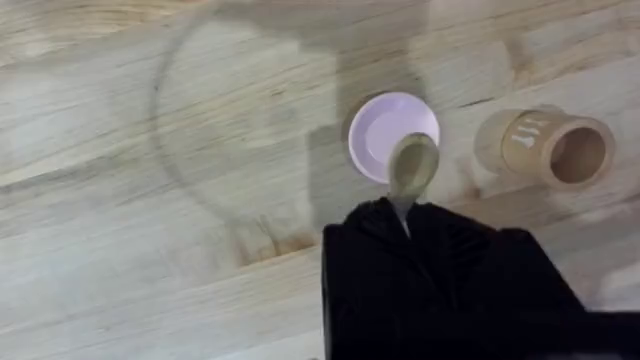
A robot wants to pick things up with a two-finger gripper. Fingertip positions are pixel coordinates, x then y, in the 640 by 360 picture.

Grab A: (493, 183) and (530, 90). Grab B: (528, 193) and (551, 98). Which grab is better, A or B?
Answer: B

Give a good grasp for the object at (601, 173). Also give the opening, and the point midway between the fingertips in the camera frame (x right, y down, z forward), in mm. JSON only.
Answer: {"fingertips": [[534, 193], [571, 101]], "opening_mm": 80, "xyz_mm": [199, -29, 307]}

